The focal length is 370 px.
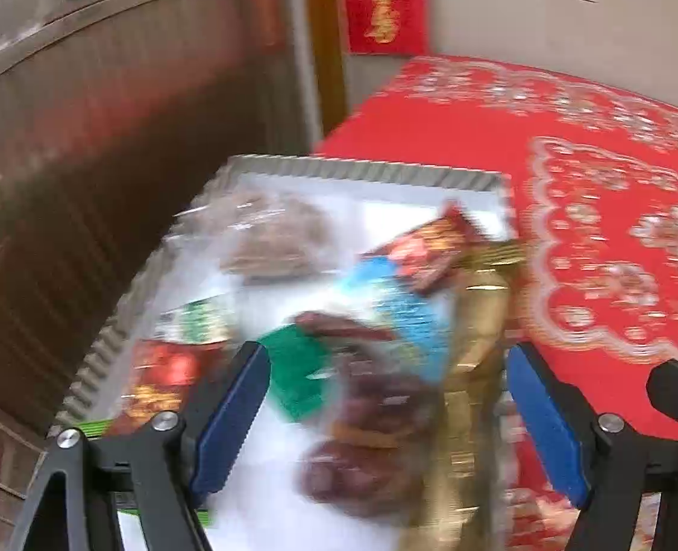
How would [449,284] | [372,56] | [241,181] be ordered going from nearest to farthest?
1. [449,284]
2. [241,181]
3. [372,56]

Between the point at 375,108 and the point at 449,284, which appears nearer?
the point at 449,284

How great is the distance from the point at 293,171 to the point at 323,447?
0.22 m

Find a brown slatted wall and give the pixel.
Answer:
(60, 185)

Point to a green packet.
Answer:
(295, 378)

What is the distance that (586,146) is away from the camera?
0.33m

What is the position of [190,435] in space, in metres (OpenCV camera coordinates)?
(-0.034, 0.036, 0.074)

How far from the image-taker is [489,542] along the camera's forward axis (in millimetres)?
107

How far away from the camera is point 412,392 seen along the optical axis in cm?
15.0

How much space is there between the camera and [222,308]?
0.689 feet

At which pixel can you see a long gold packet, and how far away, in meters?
(470,396), 0.140 meters

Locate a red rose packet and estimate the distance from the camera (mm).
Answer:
(163, 384), 158 mm

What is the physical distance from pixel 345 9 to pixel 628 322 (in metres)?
0.72

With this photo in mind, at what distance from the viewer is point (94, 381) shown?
180 millimetres

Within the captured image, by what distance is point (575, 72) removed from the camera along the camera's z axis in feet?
1.63

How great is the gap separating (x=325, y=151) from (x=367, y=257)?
0.18m

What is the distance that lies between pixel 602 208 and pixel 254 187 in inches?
12.17

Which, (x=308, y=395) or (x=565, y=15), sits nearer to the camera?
(x=308, y=395)

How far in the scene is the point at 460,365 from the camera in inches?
5.79

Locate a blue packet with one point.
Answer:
(404, 299)

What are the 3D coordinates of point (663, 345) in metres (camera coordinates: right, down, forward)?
(0.209, 0.051, 0.171)

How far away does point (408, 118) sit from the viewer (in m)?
0.40
